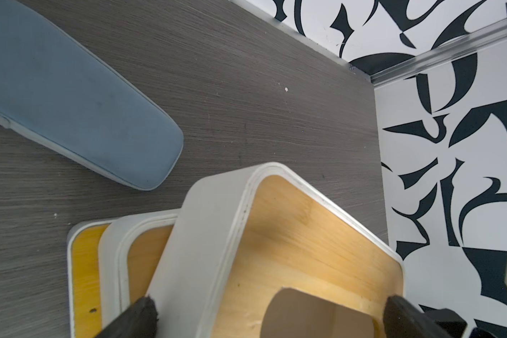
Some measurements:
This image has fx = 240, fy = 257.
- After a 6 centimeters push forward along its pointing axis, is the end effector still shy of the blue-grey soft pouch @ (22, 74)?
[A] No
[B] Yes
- [B] Yes
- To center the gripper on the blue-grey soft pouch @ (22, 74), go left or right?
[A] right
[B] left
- [B] left
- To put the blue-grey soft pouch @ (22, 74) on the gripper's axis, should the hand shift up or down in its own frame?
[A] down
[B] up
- [B] up
